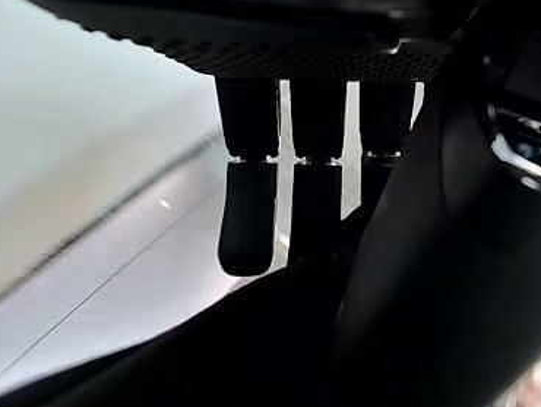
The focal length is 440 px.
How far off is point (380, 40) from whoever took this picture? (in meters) The camera is 0.064 m from point (380, 40).
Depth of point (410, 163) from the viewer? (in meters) Point (410, 163) sits about 0.066 m away.
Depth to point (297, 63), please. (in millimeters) I'd estimate 89 mm.
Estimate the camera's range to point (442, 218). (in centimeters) Around 6.0 cm.
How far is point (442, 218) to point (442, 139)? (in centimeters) Around 1.1 cm.
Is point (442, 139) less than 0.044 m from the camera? nope
